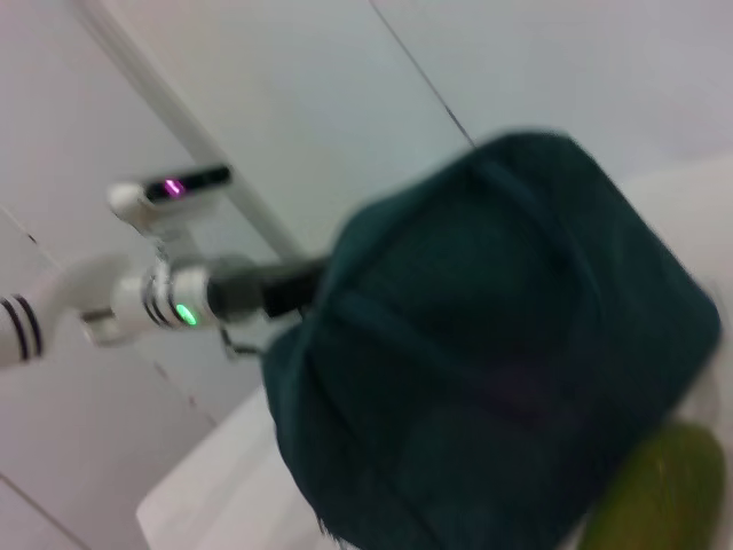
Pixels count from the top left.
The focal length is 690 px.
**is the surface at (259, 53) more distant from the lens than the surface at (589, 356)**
yes

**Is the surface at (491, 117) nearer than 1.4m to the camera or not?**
yes

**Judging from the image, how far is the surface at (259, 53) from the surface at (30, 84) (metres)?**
0.60m

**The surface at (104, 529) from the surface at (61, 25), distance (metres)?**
1.06m

